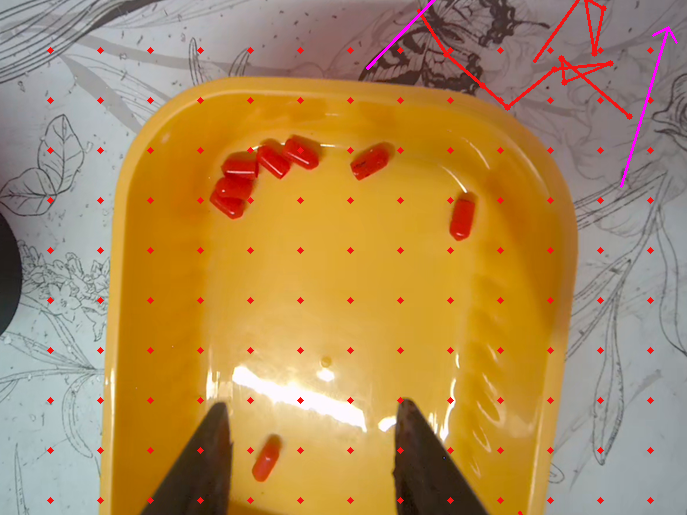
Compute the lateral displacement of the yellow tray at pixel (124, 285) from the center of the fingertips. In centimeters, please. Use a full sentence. To be in line with the yellow tray at pixel (124, 285), the fingertips should slide 7.4 cm left.
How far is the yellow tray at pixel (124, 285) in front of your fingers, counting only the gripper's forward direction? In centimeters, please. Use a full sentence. The yellow tray at pixel (124, 285) lies ahead of the gripper tips, along the gripper axis, by 6.2 cm.
